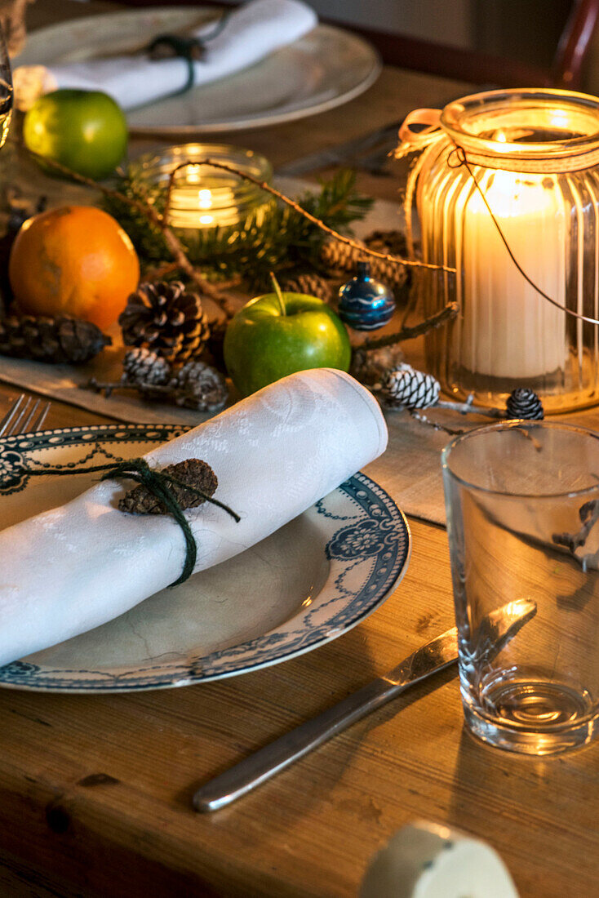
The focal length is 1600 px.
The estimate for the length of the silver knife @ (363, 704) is 174 millimeters.
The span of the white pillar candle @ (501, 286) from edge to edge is 61 millimeters.
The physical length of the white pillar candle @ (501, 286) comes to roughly 119 millimeters.
